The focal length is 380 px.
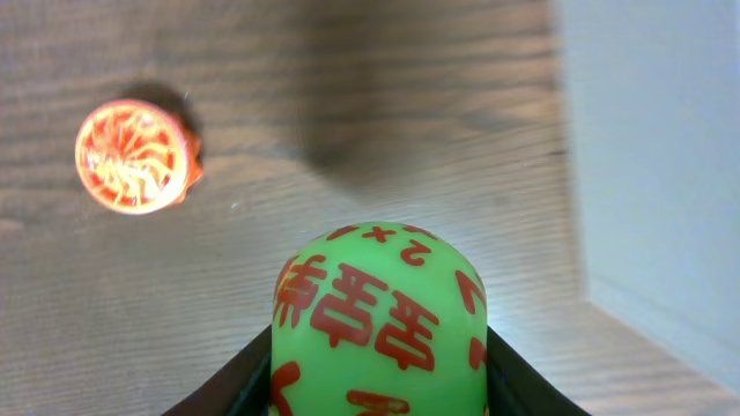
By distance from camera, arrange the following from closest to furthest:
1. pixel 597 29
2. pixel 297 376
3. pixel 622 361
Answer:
1. pixel 297 376
2. pixel 597 29
3. pixel 622 361

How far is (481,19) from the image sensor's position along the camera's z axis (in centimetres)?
18.8

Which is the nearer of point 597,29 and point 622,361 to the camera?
point 597,29

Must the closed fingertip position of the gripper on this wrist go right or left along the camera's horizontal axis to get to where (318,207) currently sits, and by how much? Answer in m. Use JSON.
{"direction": "left", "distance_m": 0.028}

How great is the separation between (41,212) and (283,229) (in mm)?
132

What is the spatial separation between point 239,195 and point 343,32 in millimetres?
100

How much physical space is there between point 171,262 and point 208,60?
109 mm

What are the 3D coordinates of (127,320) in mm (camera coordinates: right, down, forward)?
(-138, 63, 208)

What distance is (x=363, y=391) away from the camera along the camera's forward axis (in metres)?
0.063

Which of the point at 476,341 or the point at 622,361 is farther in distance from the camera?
the point at 622,361

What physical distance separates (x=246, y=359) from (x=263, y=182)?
0.138 meters

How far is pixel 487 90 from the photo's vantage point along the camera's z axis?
0.193 meters

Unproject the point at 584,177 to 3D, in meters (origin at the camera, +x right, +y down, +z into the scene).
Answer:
(0.112, -0.017, 0.198)

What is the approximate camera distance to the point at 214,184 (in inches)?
7.82

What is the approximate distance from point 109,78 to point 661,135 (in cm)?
28.9

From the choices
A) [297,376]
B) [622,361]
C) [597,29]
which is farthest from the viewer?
[622,361]

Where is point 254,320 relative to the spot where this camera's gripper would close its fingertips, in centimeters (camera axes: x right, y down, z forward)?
(-6.5, 2.9, 11.3)

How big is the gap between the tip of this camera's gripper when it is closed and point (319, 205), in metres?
0.114

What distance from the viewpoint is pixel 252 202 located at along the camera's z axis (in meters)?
0.200

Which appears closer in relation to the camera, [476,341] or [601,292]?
[476,341]

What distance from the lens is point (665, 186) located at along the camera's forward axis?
19.9 centimetres

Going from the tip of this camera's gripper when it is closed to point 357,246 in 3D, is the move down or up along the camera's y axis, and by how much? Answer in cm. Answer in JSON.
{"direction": "up", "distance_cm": 2.6}

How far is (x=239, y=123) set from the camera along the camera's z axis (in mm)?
195

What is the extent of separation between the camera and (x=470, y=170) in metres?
0.198

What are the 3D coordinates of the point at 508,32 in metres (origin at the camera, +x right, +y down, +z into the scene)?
(0.068, -0.089, 0.189)

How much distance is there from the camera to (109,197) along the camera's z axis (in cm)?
17.6
